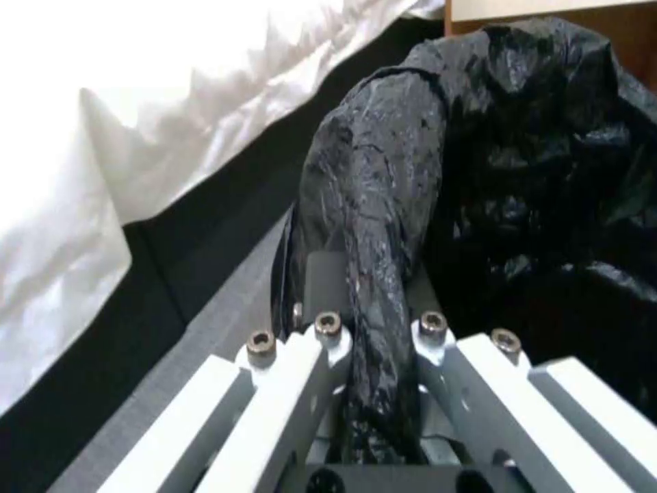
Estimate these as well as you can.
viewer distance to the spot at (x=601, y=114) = 6.0 inches
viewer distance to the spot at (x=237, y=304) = 16.1 inches
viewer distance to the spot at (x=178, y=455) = 2.5 inches
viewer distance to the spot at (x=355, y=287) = 3.8 inches
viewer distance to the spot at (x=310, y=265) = 4.5 inches
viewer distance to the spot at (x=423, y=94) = 5.1 inches
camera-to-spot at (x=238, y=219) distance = 16.5 inches
